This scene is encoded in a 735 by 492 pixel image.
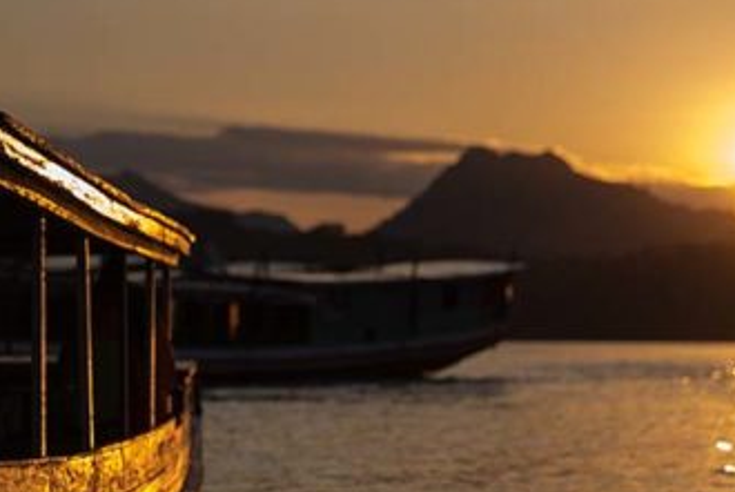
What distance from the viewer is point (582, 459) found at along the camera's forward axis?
123 feet

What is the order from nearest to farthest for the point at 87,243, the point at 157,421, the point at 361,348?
the point at 87,243 → the point at 157,421 → the point at 361,348

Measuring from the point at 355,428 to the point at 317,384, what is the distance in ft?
80.3

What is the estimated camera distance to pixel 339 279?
6423cm

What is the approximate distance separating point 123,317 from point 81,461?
335cm

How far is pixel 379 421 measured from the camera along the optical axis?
4715 cm

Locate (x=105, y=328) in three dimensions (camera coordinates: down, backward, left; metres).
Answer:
(0.74, -15.40, 2.36)

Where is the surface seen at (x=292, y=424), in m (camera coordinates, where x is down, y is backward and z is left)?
(4.71, -45.29, 1.95)

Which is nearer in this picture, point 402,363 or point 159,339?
point 159,339

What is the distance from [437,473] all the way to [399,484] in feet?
8.88

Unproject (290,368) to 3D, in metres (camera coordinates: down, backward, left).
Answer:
(4.42, -61.99, 2.76)

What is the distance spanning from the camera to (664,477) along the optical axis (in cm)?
3353

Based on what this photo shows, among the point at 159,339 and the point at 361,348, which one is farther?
the point at 361,348

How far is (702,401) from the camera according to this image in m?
73.1

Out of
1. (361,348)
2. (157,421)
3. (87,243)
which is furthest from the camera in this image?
(361,348)

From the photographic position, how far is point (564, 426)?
5069cm

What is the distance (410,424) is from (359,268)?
76.8ft

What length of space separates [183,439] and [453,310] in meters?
49.6

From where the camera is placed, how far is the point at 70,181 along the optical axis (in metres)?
10.7

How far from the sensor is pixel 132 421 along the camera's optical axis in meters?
16.2

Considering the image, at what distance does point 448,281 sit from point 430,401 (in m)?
7.67

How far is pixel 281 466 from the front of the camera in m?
32.4

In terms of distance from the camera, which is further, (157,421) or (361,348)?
(361,348)
